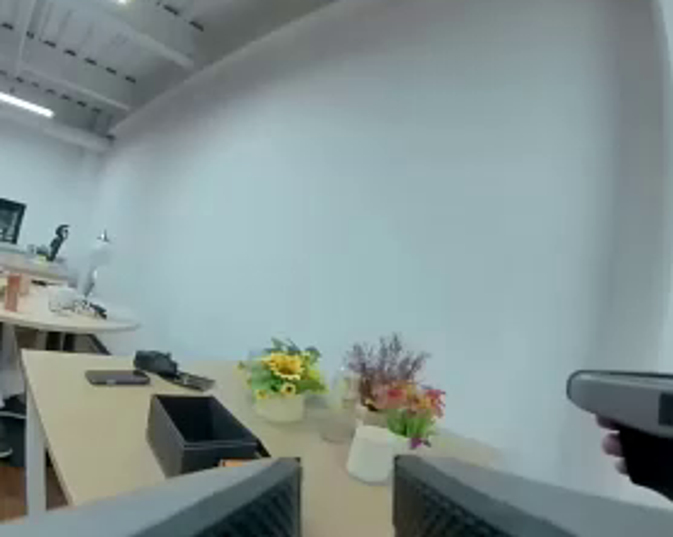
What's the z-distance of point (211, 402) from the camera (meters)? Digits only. 0.696
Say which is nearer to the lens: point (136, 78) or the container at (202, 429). container at (202, 429)
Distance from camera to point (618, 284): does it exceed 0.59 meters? Yes
